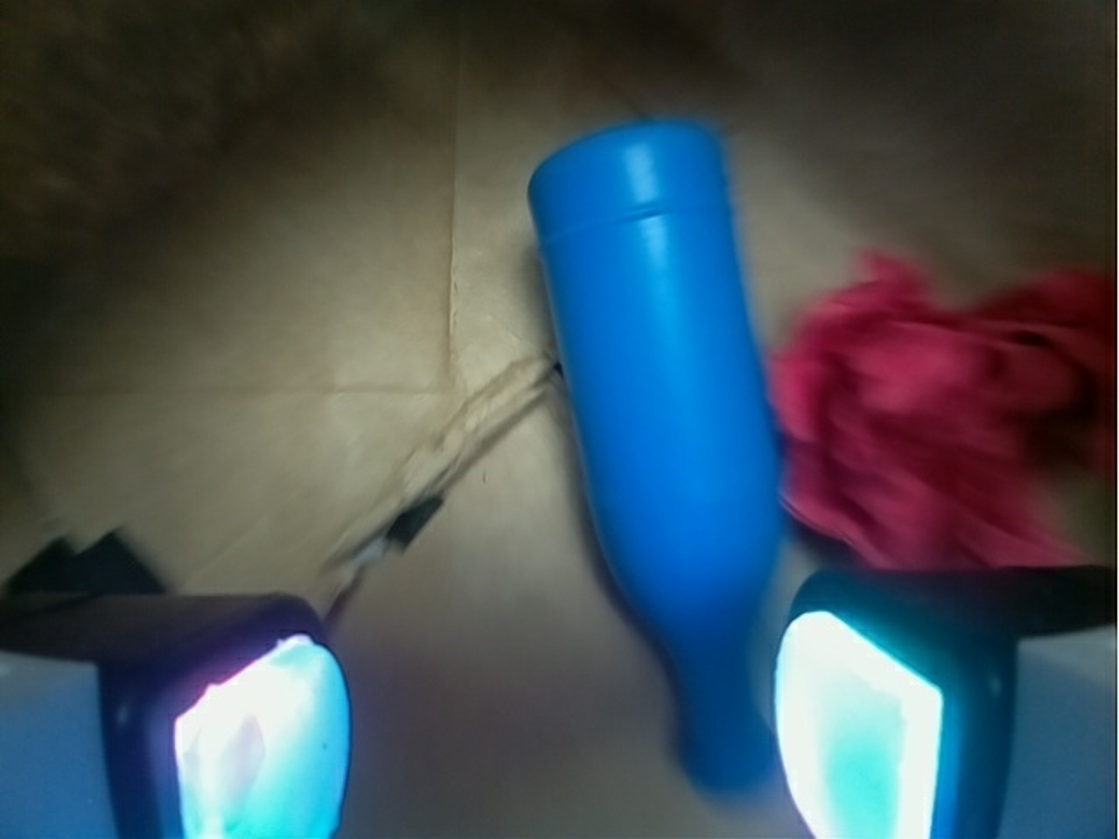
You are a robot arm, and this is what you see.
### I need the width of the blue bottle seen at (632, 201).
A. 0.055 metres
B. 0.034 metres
B

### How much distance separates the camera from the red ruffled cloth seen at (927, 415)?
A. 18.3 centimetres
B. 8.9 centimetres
B

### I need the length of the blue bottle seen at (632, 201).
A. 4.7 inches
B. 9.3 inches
A

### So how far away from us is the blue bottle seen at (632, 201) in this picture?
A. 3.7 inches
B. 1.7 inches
A

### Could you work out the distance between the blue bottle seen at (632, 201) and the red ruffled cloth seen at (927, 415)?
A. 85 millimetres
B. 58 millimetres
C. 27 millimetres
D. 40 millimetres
B

